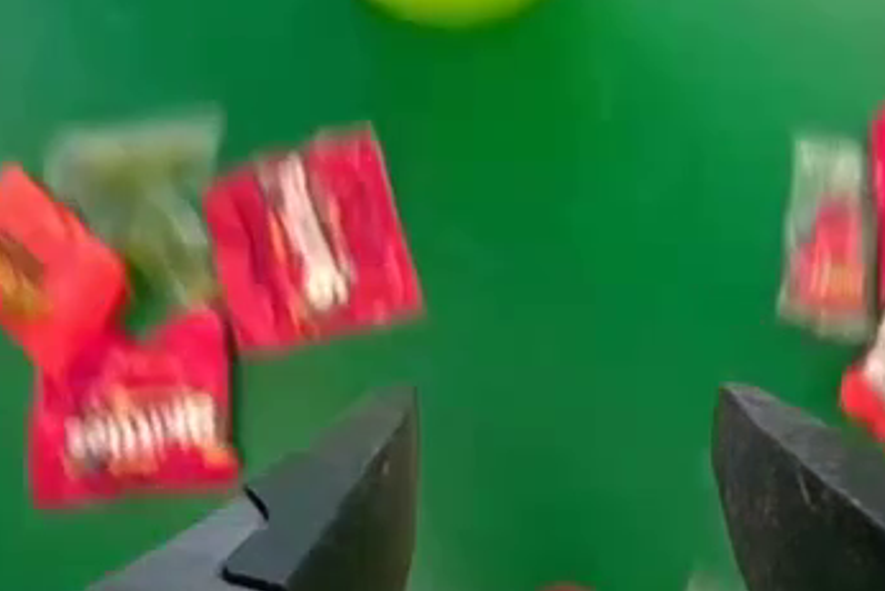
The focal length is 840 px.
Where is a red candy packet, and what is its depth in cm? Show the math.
Position in the image: (131, 418)
Edges: (119, 333), (137, 491)
Span in the image = √((137 - 119)² + (491 - 333)²) = 159 px
Actual span ≈ 6.1 cm
Depth = focal length × actual span / span in the image = 840 × 6.1 / 159 = 32.2 cm
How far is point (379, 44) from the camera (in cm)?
36.0
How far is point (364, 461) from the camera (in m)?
0.08
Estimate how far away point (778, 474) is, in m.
0.09
